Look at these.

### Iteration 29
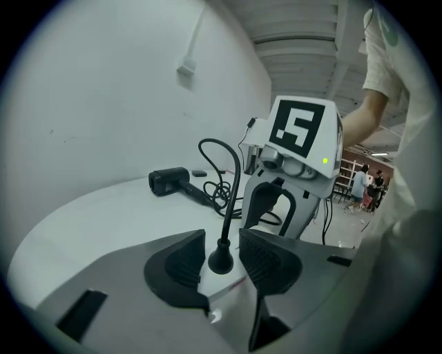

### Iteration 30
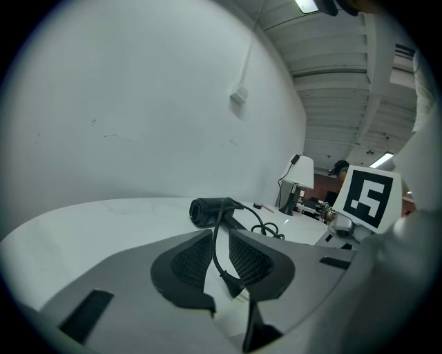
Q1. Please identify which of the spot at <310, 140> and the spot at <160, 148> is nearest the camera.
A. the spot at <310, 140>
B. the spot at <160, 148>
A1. B

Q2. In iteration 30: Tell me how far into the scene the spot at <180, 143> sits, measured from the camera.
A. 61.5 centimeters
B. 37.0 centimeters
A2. B

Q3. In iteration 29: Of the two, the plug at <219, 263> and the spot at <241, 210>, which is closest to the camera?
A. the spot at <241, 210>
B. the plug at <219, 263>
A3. B

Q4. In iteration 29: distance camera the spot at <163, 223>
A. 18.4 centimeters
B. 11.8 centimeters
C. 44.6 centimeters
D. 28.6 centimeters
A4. A

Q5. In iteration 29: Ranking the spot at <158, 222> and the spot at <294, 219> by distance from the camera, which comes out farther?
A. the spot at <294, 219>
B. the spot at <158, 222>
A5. B

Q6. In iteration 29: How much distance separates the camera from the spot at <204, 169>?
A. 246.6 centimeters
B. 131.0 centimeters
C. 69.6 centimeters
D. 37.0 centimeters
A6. C

